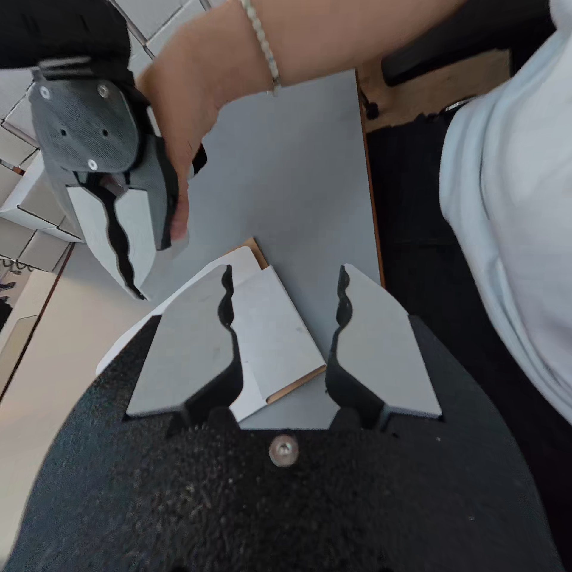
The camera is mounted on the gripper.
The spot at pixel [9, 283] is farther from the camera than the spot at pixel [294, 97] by 108 inches.
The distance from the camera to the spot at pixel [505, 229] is 6 inches.
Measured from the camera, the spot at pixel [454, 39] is 10 inches away.
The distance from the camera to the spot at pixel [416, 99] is 45 inches.
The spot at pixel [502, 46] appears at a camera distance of 10 inches.
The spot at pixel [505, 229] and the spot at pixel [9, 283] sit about 184 inches from each other.
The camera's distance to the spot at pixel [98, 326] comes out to 13 inches.
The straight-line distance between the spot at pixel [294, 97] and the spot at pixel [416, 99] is 48 inches.
